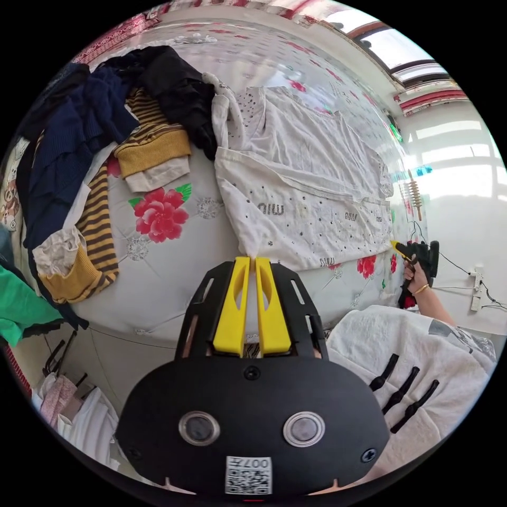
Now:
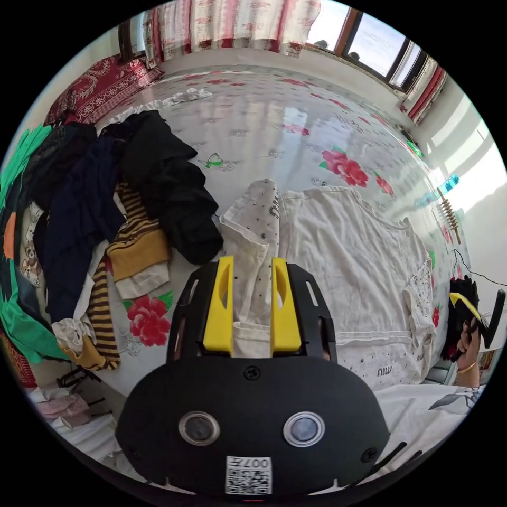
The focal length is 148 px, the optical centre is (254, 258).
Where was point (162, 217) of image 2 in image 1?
[185, 120]
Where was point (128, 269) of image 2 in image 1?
[143, 163]
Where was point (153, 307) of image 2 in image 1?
[169, 199]
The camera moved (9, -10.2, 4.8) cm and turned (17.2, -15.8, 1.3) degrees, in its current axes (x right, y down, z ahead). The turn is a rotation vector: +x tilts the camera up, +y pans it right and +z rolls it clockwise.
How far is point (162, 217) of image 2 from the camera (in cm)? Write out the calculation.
In image 1: (185, 120)
Lens distortion: too large to triangulate
Estimated depth ~ 21.0 cm
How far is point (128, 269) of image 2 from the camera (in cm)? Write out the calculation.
In image 1: (143, 163)
Lens distortion: too large to triangulate
Estimated depth ~ 19.4 cm
